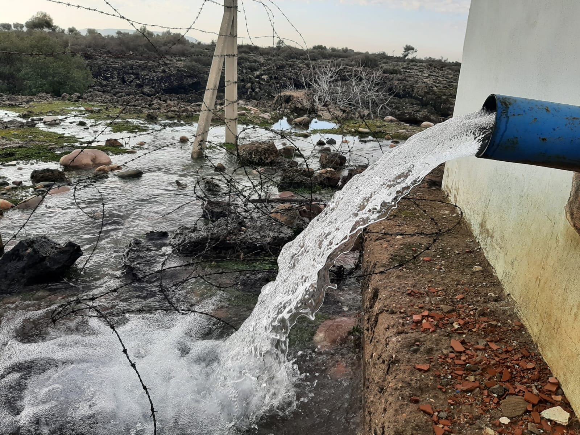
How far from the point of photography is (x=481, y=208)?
11.8 feet

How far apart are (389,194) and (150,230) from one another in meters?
3.47

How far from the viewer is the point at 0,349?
3004 mm

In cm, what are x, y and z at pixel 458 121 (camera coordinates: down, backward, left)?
(-50, -226, -87)

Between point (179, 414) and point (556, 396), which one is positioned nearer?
point (556, 396)

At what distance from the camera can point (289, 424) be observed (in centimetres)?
241

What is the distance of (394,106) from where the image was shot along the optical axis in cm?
1866

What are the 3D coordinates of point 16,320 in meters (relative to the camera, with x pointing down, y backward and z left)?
(0.79, -3.34, 2.09)

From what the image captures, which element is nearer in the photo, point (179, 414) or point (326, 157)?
point (179, 414)

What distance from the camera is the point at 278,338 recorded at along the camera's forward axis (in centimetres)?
275

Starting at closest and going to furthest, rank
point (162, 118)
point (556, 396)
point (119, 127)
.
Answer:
point (556, 396) → point (119, 127) → point (162, 118)

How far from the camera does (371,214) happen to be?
2.54 m

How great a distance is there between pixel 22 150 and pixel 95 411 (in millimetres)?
7064

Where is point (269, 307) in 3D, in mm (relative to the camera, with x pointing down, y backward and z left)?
(612, -2957, 141)

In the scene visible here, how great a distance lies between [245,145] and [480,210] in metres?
5.37

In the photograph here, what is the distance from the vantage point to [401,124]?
551 inches

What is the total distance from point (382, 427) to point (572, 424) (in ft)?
2.50

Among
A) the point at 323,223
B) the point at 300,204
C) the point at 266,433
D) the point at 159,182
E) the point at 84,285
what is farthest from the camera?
the point at 159,182

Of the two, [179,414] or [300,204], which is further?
[300,204]

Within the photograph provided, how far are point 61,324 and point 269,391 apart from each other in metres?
1.79

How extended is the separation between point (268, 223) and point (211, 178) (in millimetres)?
791

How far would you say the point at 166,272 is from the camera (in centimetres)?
420

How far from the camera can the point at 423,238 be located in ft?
12.5
